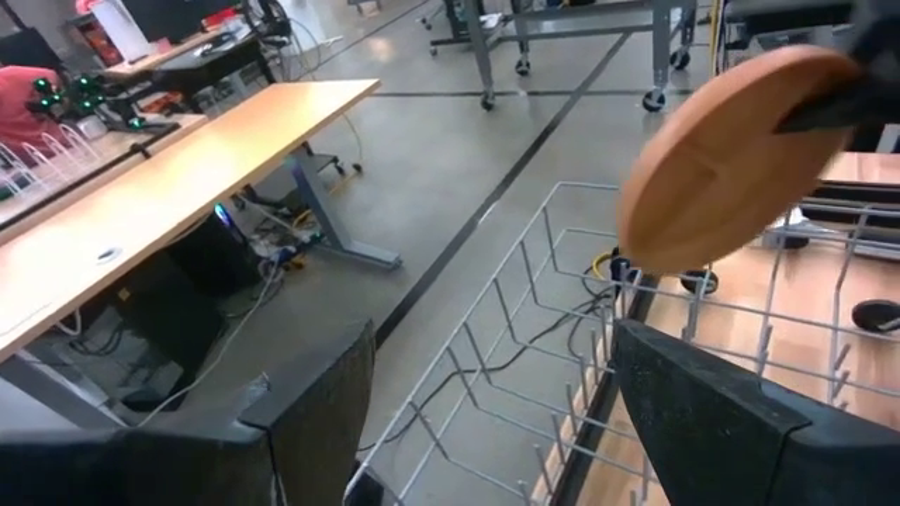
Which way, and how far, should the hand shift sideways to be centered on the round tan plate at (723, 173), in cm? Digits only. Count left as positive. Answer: -19.6
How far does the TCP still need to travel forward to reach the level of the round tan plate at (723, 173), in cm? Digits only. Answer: 25.3
